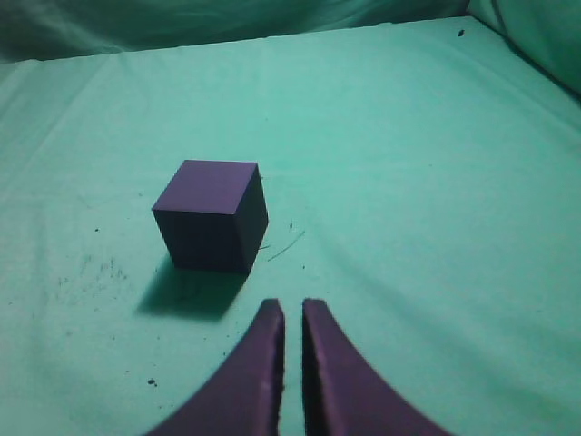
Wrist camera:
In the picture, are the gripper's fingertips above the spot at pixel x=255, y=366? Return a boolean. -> true
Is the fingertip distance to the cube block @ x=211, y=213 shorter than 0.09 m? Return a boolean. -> false
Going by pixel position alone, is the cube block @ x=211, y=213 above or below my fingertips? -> above
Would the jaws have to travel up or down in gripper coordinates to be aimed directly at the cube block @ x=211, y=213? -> down
